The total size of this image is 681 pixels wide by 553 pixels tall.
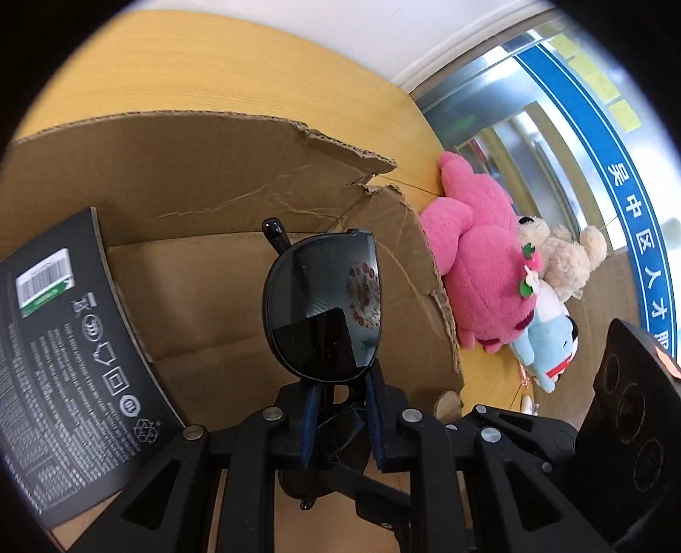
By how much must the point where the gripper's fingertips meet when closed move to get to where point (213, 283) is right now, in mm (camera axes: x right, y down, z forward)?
(-70, -41, 1)

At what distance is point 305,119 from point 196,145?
7.80 inches

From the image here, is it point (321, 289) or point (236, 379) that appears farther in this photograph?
point (236, 379)

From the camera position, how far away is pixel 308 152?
0.115 meters

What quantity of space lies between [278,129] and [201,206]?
57 mm

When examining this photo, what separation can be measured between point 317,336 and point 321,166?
91mm

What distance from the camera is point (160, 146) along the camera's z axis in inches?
2.86

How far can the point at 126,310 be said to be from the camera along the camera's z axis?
3.83 inches

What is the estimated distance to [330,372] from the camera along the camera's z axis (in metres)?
0.093

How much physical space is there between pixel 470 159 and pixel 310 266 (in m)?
0.673

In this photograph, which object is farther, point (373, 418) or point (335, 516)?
point (335, 516)

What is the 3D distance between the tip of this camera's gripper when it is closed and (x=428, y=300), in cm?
6.0

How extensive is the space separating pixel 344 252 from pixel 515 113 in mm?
693

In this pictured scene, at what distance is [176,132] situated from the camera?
0.235 feet

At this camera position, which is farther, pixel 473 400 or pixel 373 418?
pixel 473 400

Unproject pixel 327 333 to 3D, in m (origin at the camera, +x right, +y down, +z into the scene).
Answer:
(-0.005, 0.014, 0.091)

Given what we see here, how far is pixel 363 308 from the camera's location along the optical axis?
95 mm

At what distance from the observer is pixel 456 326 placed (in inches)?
11.32

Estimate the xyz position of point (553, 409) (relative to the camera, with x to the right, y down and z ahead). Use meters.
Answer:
(0.540, 0.295, 0.455)

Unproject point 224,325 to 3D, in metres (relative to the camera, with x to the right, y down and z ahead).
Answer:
(-0.062, 0.017, 0.130)

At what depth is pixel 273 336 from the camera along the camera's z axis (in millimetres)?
84

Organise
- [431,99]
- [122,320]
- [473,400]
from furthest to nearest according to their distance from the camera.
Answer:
[431,99] → [473,400] → [122,320]

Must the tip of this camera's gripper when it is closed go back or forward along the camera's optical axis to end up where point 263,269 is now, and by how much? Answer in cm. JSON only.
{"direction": "forward", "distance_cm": 2.3}

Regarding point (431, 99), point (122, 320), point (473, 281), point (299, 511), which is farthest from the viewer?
point (431, 99)

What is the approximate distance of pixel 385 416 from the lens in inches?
3.13

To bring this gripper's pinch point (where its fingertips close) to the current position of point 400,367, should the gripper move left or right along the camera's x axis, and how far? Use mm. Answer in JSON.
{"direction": "right", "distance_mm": 37}

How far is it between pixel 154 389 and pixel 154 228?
0.293ft
